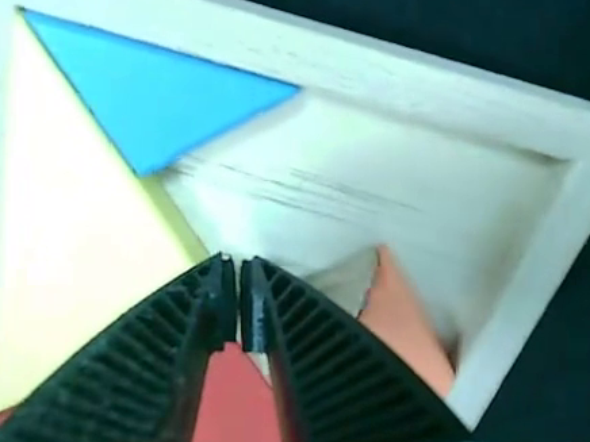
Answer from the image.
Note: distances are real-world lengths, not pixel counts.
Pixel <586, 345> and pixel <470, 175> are 5 centimeters apart.
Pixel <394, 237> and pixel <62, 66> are 7 centimeters apart.
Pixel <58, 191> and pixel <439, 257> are 8 centimeters apart.
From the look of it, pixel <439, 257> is 13 centimeters from the camera.
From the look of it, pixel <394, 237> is 13 centimeters from the camera.
